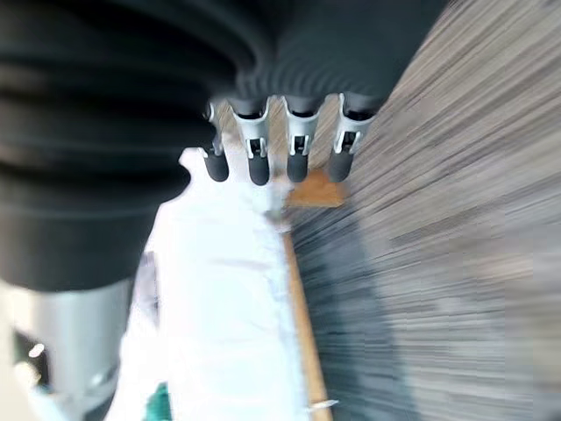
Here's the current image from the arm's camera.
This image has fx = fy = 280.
Operator: Looking at this photo, what's the depth of the point at x=229, y=238?
Robot: about 632 mm
Operator: Does the camera see the point at x=51, y=386 at a greater distance than the point at x=241, y=307?
Robot: no
Operator: Could you estimate how far the point at x=507, y=148 is from the camera?
Robot: about 536 mm
Operator: closer one? the point at x=25, y=383 / the point at x=539, y=328
Robot: the point at x=25, y=383
